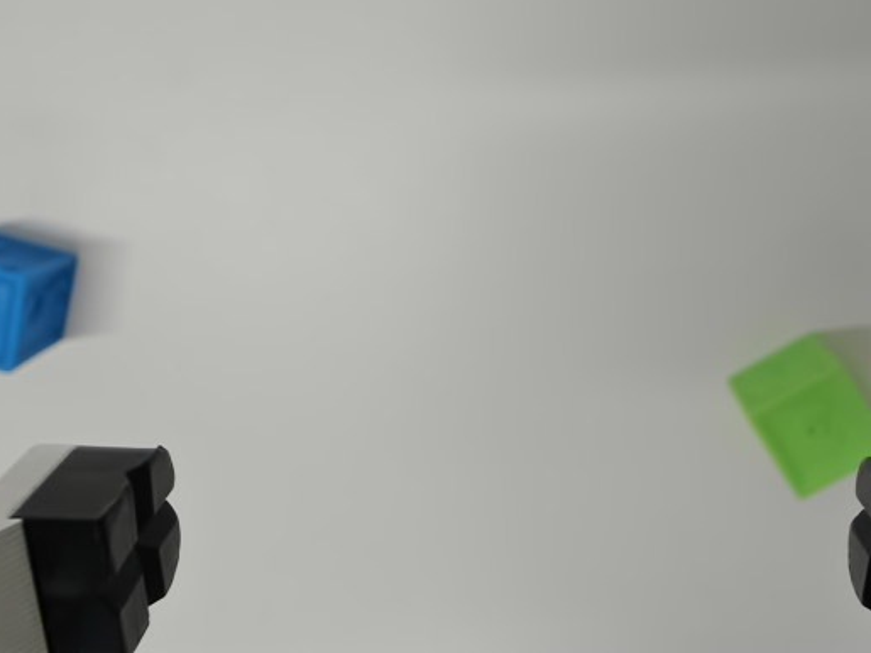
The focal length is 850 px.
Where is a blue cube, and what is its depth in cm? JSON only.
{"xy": [21, 298], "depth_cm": 43.4}
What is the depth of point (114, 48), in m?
0.459
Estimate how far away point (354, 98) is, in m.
0.460
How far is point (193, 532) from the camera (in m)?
0.511
